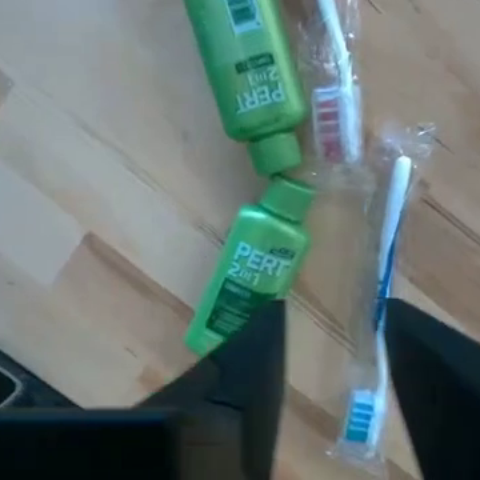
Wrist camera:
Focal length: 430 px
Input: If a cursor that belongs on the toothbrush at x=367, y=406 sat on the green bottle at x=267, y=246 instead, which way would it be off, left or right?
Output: left
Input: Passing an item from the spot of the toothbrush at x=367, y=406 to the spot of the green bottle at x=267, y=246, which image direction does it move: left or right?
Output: left
